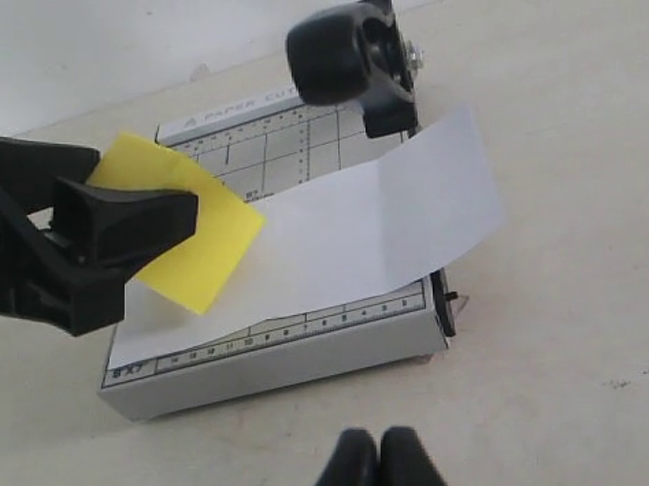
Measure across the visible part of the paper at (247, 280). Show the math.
Actual size ~ 21.4 cm
Endpoints: (114, 342), (489, 171)
Size in pixels = sqrt((489 - 114)**2 + (342 - 171)**2) = 412 px
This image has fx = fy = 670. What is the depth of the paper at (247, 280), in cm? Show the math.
Distance from the camera = focal length * actual size / size in pixels = 670 * 21.4 / 412 = 34.8 cm
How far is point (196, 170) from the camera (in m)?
0.326
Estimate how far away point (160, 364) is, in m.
0.341
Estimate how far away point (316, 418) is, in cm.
33.8
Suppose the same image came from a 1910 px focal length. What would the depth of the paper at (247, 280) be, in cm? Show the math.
Distance from the camera = focal length * actual size / size in pixels = 1910 * 21.4 / 412 = 99.2 cm
